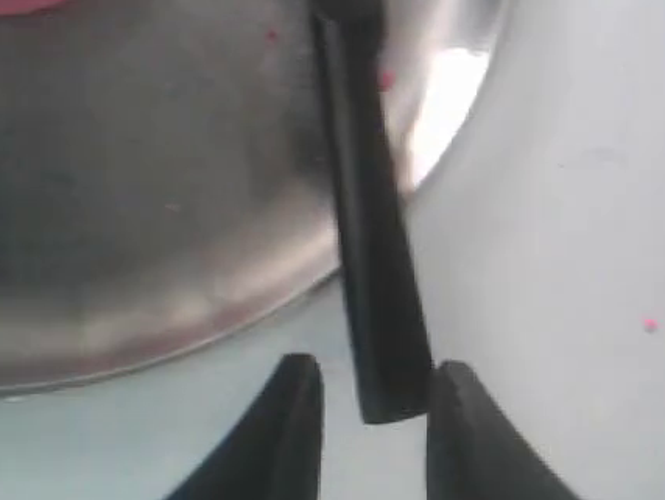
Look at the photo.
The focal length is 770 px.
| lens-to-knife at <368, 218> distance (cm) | 21.1 |
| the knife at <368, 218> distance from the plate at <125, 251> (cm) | 6.6 |
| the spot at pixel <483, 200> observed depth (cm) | 25.9 |
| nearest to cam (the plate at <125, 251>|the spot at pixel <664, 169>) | plate at <125, 251> |
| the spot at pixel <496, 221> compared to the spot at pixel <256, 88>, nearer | spot at pixel <256, 88> |
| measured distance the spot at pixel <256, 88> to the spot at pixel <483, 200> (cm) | 8.7 |
